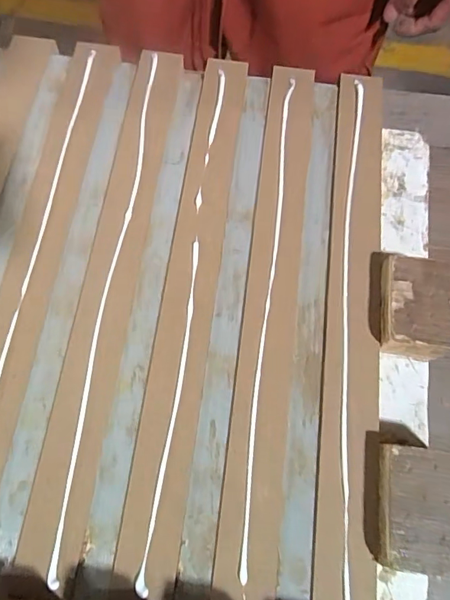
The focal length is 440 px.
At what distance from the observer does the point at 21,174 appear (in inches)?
7.42

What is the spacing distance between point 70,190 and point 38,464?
4.41 inches

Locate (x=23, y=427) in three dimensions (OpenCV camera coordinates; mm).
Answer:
(-72, 46, 152)

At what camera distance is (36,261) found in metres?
0.17

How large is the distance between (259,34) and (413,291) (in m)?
0.43

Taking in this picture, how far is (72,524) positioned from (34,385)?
0.05 m

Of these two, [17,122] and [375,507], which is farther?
[17,122]

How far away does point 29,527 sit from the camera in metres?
0.14

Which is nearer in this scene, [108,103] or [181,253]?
[181,253]

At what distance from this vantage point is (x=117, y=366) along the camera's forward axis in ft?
0.53

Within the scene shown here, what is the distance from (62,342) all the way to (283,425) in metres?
0.09

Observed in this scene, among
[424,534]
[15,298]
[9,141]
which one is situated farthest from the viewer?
[9,141]

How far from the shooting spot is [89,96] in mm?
205

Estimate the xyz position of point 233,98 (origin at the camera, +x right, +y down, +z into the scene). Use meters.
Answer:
(0.004, -0.094, 0.208)

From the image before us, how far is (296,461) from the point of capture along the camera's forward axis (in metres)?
0.15

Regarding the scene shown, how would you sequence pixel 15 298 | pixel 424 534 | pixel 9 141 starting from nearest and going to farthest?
pixel 424 534
pixel 15 298
pixel 9 141

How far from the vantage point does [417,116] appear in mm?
241

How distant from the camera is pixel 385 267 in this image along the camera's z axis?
0.569 ft

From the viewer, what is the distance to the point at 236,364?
164mm

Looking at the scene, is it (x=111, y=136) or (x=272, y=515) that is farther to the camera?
(x=111, y=136)

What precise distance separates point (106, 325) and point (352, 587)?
12.2 centimetres

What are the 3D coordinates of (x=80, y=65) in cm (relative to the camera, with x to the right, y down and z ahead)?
(-6.9, -11.2, 21.0)

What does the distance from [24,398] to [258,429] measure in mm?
86
